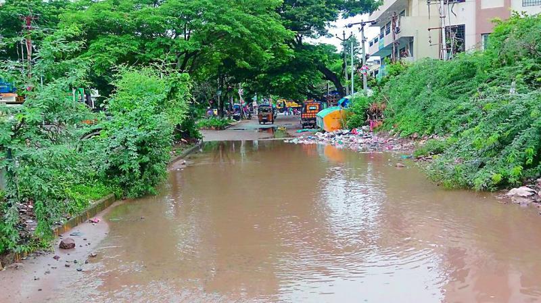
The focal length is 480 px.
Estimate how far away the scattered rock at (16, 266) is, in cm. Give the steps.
Endpoints: (6, 268), (22, 266)
Actual span ≈ 18.7 cm
Span in the image = √((22 − 6)² + (268 − 266)²) = 16 px
Depth = focal length × actual span ÷ span in the image = 480 × 18.7 ÷ 16 = 561.0 cm
